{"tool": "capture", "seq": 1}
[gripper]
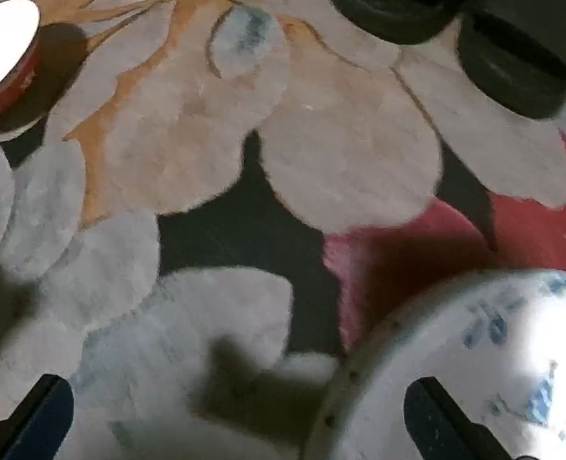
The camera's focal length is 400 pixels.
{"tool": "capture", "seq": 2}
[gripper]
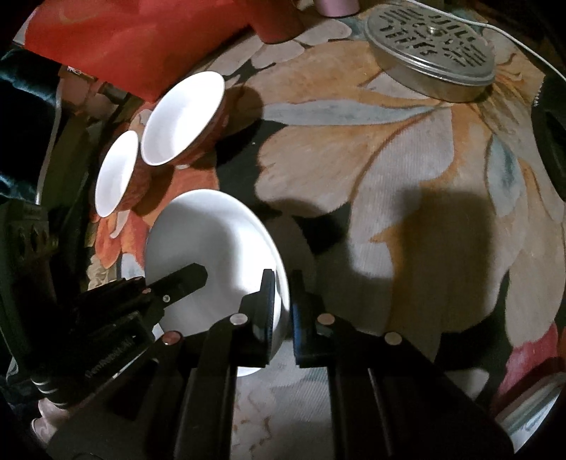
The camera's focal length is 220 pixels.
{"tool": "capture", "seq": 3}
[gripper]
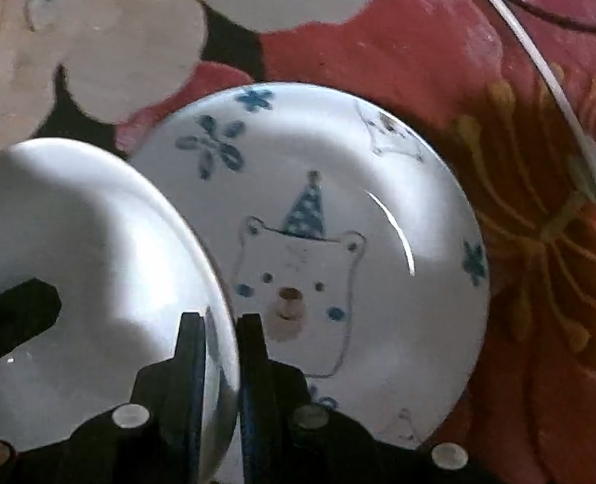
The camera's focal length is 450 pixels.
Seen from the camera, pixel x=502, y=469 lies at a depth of 223 mm.
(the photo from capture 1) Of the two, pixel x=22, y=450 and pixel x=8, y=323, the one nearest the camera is pixel x=22, y=450.
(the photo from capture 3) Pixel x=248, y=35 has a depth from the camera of 255 mm.
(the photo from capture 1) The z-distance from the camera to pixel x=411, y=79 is 241 mm.
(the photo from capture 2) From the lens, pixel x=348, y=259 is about 145 mm away.
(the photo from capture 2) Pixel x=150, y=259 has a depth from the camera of 132 mm.
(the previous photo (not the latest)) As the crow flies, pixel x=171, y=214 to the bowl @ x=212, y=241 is 36 mm.
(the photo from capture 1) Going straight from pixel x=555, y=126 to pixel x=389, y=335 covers 219 mm.
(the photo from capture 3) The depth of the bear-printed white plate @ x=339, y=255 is 211 mm.
